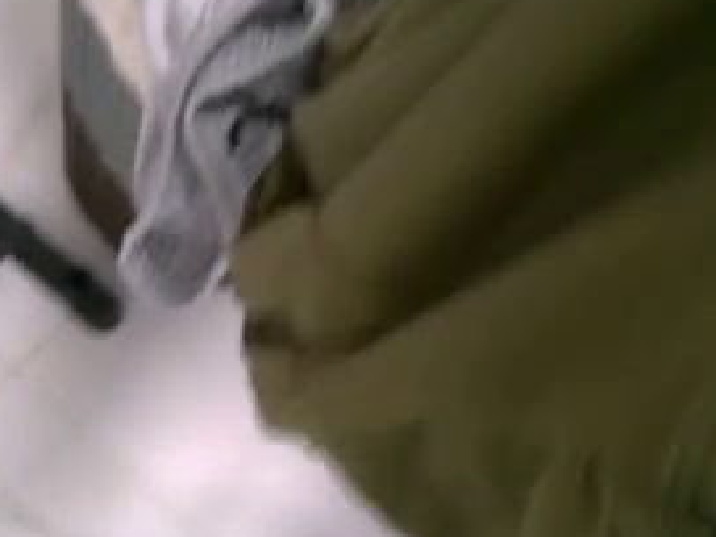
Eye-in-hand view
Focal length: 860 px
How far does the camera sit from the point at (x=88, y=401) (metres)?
0.793 m
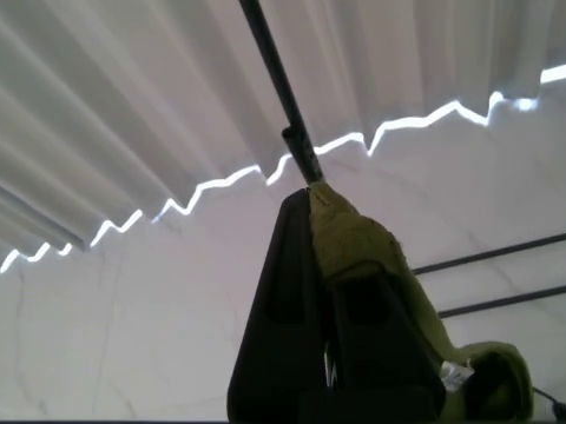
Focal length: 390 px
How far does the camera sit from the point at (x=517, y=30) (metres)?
1.156 m
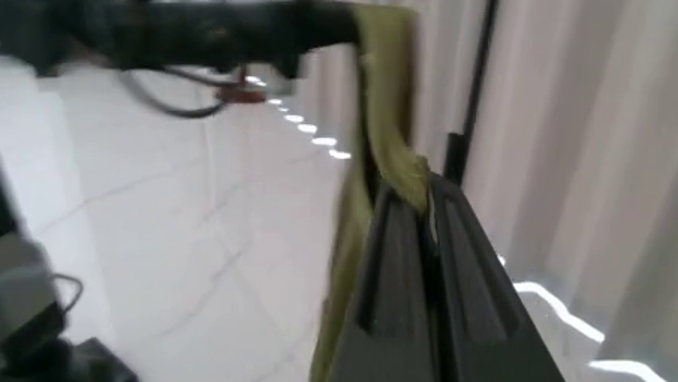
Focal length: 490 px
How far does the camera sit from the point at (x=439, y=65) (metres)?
1.793 m
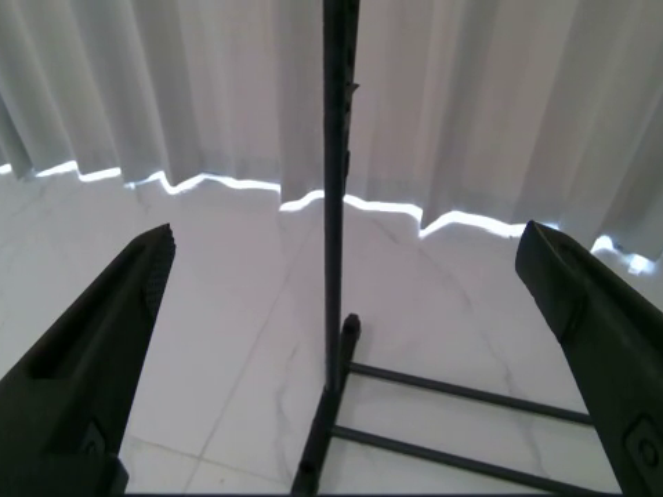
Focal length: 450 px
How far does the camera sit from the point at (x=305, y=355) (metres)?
0.938 m
